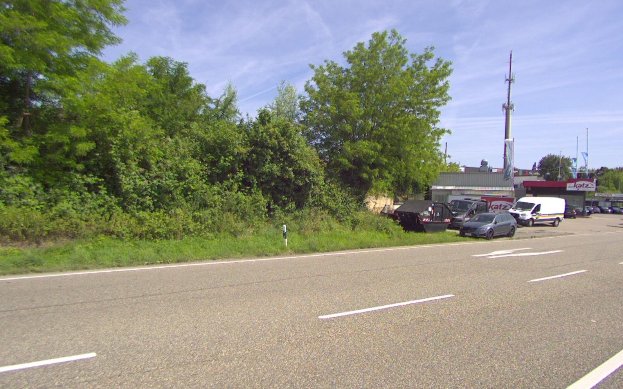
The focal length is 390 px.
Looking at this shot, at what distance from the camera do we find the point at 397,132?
21.7 m

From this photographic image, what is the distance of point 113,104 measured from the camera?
14.7 m

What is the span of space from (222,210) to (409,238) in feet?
29.5

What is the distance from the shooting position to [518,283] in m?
8.25

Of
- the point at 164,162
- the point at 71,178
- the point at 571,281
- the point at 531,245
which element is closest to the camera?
the point at 571,281

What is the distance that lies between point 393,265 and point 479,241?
10.0 meters

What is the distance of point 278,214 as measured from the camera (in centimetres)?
1898

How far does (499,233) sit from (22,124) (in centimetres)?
2565

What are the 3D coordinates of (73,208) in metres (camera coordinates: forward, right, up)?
(13.46, -8.54, -0.47)

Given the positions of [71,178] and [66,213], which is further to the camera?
[71,178]

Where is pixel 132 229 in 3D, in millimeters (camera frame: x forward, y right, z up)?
(13374, -6356, -1183)

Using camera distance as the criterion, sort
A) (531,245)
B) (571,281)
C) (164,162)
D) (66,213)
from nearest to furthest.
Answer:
(571,281) < (66,213) < (164,162) < (531,245)

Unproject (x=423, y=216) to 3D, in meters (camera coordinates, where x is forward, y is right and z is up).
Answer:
(23.56, 6.74, -1.30)

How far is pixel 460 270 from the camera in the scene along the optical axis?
998 cm

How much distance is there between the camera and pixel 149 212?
47.4ft

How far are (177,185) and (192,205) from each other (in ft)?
3.88

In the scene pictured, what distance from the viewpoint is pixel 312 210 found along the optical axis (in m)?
19.1

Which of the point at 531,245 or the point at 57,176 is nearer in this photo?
the point at 57,176

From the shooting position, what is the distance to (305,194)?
20498 mm

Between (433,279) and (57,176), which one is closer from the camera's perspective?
(433,279)

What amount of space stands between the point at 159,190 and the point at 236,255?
5117 millimetres

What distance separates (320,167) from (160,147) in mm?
8088

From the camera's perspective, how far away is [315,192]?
20471mm
